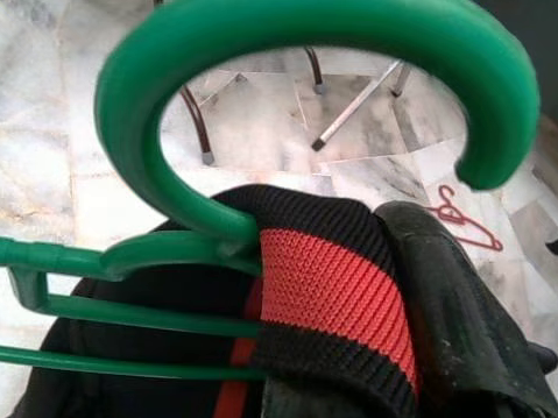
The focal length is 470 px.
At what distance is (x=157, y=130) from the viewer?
0.255 feet

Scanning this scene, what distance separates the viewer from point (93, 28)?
112.5 centimetres

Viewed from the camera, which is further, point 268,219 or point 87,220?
point 87,220

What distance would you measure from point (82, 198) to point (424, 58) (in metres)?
0.943

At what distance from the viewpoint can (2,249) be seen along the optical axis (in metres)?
0.097

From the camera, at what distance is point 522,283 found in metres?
1.293

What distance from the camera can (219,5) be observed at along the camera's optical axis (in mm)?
67

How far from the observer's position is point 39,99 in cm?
98.1

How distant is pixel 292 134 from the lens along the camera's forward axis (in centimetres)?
122.3

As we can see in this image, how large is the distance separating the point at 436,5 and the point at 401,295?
38mm

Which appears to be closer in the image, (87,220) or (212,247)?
(212,247)

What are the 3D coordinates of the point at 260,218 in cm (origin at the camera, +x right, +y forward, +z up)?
(-0.3, 7.4, -0.1)

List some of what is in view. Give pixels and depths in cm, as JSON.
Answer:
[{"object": "green hook", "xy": [317, 6], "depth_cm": 6.1}]

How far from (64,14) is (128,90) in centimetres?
122.0

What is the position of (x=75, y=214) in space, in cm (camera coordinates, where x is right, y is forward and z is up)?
(-38.2, 89.9, -1.1)

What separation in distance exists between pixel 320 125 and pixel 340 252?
124.8 centimetres

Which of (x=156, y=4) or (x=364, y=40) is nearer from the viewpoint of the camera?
(x=364, y=40)

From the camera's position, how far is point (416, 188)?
131.5 centimetres
